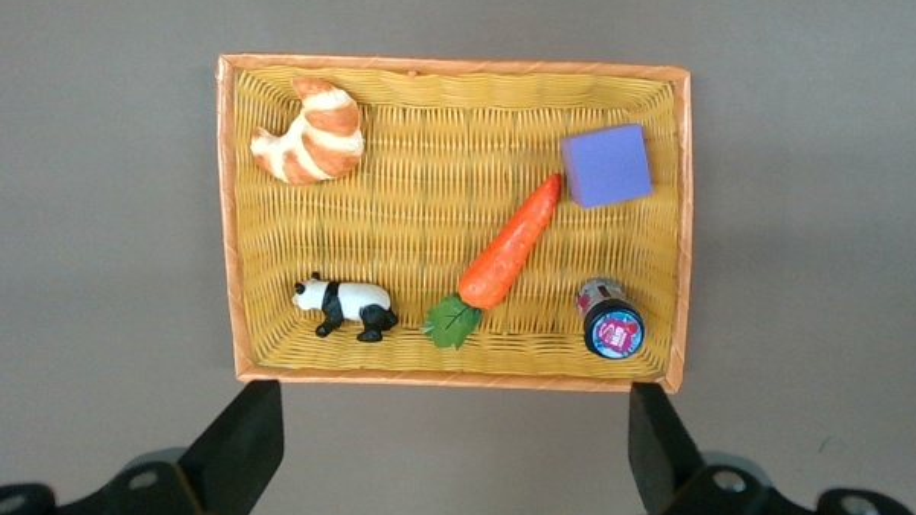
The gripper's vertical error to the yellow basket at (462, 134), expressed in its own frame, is 8.3 centimetres up.
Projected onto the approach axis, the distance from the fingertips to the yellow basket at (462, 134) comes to 39.6 centimetres.
